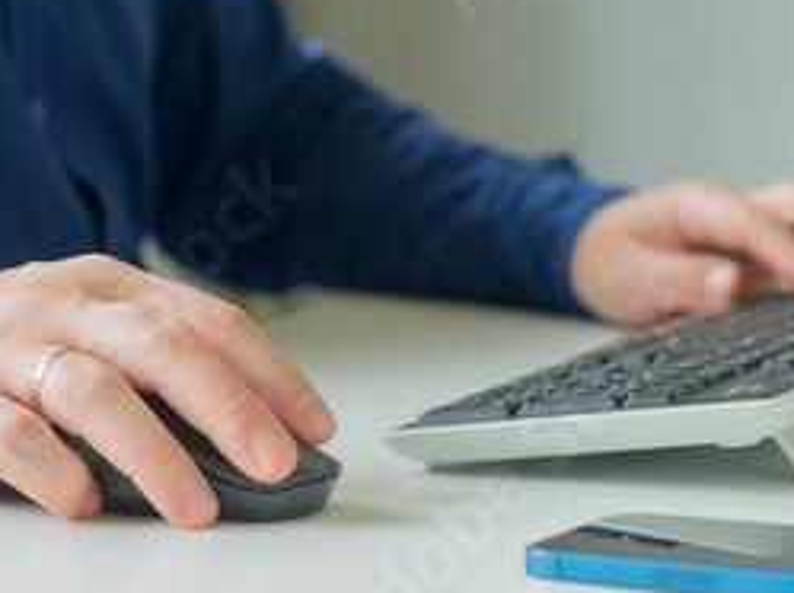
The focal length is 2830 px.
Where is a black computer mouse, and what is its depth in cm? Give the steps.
Pixel: (221, 476)
Edges: (65, 441), (333, 489)
Size in the image = sqrt((333 - 65)^2 + (489 - 441)^2) = 272 px
Actual size ≈ 7.9 cm
Depth = focal length * actual size / size in the image = 2830 * 7.9 / 272 = 82.2 cm
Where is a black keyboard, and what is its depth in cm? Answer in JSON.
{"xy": [719, 374], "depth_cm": 89.3}
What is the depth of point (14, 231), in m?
1.172
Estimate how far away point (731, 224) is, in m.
1.246
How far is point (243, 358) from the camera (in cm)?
83.5
